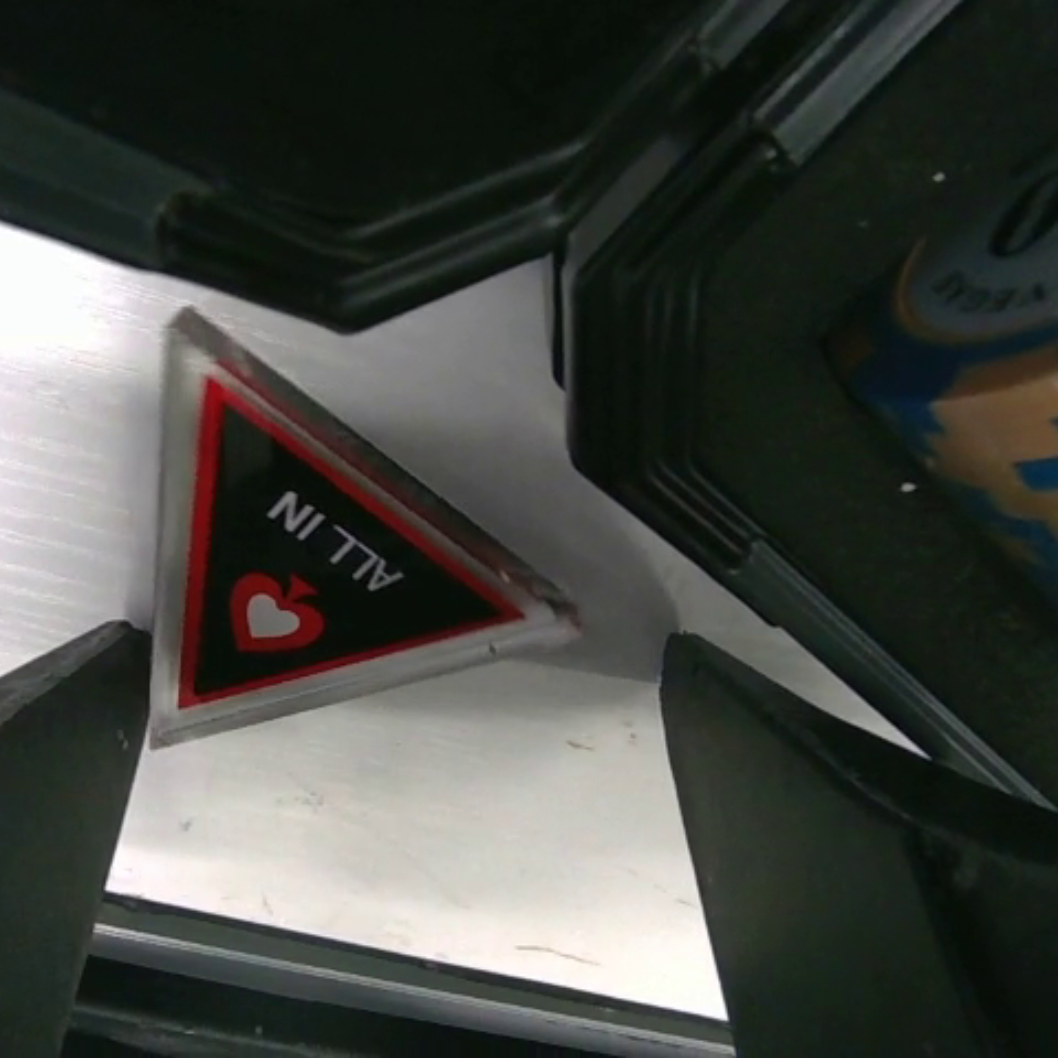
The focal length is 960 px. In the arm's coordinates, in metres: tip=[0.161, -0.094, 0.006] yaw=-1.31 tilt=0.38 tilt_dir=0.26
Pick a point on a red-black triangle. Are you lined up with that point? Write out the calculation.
Red-black triangle: at (327, 589)
Where the gripper would land: (402, 648)
Error right in the picture ≈ -0.010 m
Error up in the picture ≈ 0.013 m
Picture right, in the arm's axes = (cos(yaw), sin(yaw)) = (cos(-1.31), sin(-1.31)) = (0.258, -0.966)
Picture up, in the arm's axes = (-sin(yaw), cos(yaw)) = (0.966, 0.258)
Move = error right × picture right + error up × picture up = -0.010 × (0.258, -0.966) + 0.013 × (0.966, 0.258) = (0.010, 0.013) m
New position = tip + move = (0.161, -0.094) + (0.010, 0.013) = (0.171, -0.081) m
Length of the move = √(0.010² + 0.013²) = 0.016 m
Lined up (within 0.02 m)? 0.016 < 0.02, so yes
